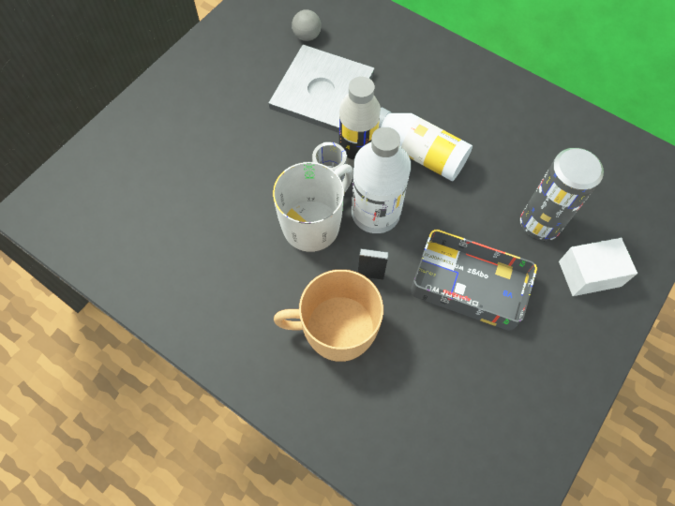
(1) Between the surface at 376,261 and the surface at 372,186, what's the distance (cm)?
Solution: Roughly 8.8 centimetres
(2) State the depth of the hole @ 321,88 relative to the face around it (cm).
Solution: Roughly 0.7 centimetres
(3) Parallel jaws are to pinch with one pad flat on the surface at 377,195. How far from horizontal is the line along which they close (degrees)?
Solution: Roughly 0°
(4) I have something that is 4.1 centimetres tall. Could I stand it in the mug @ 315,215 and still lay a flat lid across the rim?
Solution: Yes
